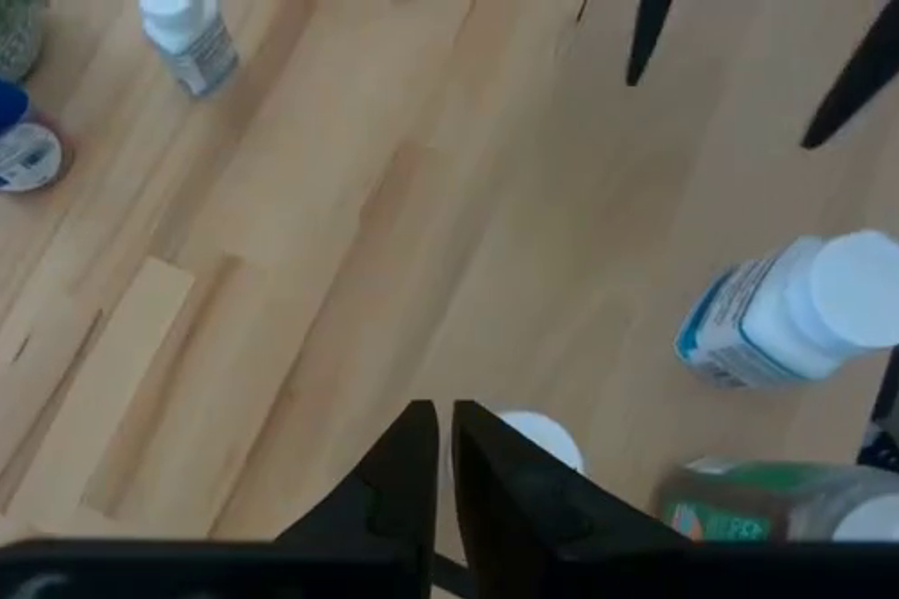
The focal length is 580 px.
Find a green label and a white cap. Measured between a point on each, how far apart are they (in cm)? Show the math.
Green label: at (703, 522), depth ≈ 21.3 cm
White cap: at (860, 288), depth ≈ 19.9 cm
Offset in the image plane ≈ 9.7 cm
Depth offset = 21.3 - 19.9 = 1.4 cm
Distance = √(offset in the image plane² + depth offset²) = √(9.7² + 1.4²) = 9.8 cm
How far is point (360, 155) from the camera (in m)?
0.450
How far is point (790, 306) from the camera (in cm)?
20.1
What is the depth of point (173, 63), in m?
0.419
